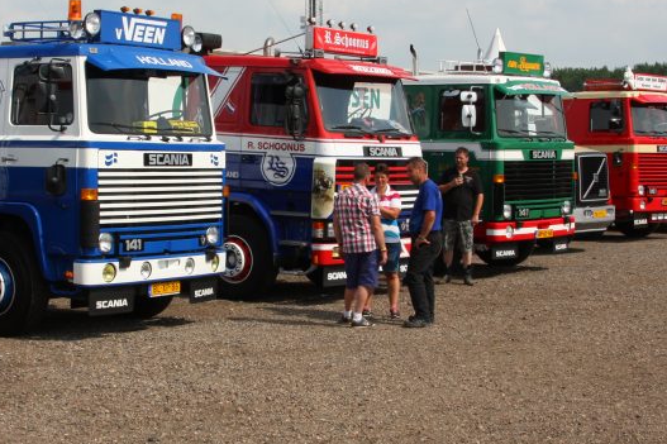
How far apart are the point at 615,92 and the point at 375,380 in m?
14.3

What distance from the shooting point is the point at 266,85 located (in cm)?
1539

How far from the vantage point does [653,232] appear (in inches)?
1094

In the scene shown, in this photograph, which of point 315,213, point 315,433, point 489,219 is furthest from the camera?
point 489,219

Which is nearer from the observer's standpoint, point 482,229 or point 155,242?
point 155,242

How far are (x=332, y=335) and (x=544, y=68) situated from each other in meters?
8.72

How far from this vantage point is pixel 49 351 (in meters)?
11.7

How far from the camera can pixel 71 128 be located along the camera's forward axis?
12.2 meters

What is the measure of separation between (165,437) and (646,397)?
3.70 meters

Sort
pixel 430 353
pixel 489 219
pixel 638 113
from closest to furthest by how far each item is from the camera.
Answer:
pixel 430 353 < pixel 489 219 < pixel 638 113

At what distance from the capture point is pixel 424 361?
37.1ft

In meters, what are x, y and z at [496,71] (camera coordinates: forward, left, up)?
(19.13, -2.42, 2.24)

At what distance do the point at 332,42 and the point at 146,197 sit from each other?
4.06 meters

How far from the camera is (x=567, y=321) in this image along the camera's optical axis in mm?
13741

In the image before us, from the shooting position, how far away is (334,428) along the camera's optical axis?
28.5ft

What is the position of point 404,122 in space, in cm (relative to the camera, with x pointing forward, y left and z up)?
(1624, -89, 127)

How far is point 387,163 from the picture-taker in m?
15.7

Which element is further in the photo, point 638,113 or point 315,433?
point 638,113

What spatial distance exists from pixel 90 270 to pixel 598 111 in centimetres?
1360

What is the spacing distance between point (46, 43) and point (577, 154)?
10.8 metres

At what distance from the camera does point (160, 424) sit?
8732 mm

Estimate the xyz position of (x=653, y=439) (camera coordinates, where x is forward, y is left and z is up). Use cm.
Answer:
(847, -207, -141)
